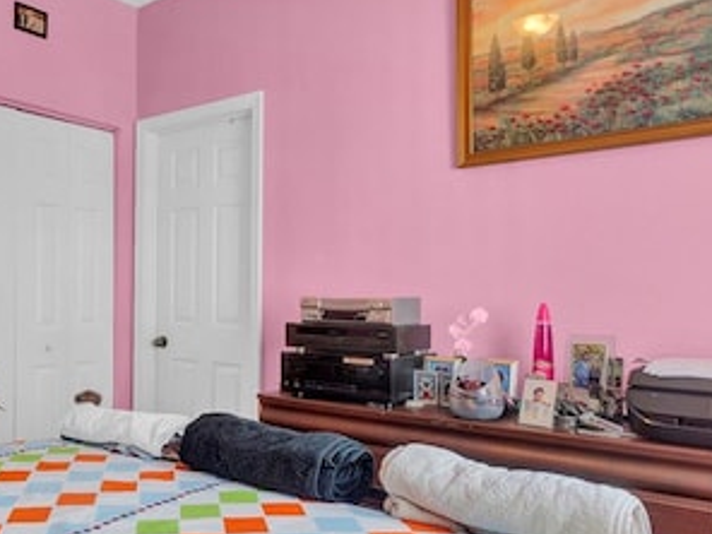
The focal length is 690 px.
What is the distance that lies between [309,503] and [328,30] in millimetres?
2089

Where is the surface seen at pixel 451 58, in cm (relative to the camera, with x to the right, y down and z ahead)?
(31, -75, 269)

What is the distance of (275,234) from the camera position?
119 inches

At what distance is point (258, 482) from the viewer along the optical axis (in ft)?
5.13

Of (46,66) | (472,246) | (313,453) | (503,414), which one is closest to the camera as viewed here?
(313,453)

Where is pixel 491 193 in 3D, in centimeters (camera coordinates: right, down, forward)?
(44, -25, 259)

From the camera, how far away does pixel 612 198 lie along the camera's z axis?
240 centimetres

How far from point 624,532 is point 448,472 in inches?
12.4

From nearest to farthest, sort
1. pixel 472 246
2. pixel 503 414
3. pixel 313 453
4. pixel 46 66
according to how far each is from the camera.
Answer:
1. pixel 313 453
2. pixel 503 414
3. pixel 472 246
4. pixel 46 66

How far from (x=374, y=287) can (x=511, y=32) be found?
3.31 feet

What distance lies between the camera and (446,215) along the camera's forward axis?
8.74 ft

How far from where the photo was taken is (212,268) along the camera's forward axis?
10.7 feet

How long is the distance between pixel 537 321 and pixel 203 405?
5.37 ft

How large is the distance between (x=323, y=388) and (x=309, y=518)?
3.53 ft

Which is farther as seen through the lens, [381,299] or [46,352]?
[46,352]

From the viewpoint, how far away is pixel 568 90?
247 centimetres

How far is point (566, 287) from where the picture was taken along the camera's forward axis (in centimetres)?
244

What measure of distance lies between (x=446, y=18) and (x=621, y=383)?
1.41 meters

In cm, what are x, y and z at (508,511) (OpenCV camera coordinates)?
(26, 44, 130)

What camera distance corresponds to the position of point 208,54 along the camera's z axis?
329cm

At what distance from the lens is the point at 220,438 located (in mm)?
1678

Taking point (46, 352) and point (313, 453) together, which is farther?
point (46, 352)

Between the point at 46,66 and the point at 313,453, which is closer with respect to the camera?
the point at 313,453
